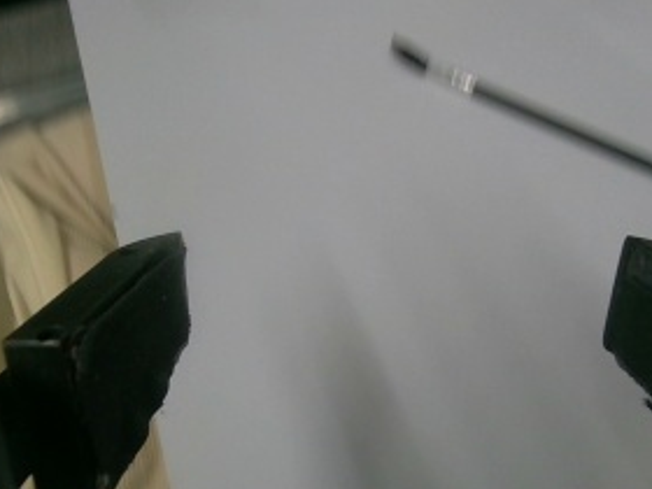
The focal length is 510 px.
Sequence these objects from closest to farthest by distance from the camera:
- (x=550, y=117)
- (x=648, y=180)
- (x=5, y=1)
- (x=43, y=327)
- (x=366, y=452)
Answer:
(x=43, y=327) → (x=366, y=452) → (x=648, y=180) → (x=550, y=117) → (x=5, y=1)

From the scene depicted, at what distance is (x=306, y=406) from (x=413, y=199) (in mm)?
104

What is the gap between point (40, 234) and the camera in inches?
11.68

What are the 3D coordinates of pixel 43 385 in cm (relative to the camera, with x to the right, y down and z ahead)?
(-3.5, 1.7, 6.3)

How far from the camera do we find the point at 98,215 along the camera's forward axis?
0.307 m

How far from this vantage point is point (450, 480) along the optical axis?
0.170 m

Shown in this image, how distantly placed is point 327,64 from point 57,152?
7.46 inches

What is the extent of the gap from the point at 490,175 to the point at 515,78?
2.77 inches

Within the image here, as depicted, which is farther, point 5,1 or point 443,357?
point 5,1

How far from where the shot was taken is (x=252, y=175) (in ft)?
0.829

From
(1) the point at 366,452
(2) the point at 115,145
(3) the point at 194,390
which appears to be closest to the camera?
(1) the point at 366,452

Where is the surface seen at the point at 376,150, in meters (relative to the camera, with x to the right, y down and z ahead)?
(0.025, -0.047, 0.252)

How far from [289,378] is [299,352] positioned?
1.1 cm

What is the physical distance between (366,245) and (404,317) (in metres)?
0.038

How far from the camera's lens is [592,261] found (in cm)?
20.5

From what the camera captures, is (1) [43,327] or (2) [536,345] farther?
(2) [536,345]

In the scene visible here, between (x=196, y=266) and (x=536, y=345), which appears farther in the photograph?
(x=196, y=266)

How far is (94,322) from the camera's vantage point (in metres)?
0.067

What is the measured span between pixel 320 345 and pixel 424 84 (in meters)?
0.156

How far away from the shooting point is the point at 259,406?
0.629 ft

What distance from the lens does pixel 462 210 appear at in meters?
0.226

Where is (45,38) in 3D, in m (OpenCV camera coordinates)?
(-0.738, -0.544, 1.347)

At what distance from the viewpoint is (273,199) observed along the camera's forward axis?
0.243m
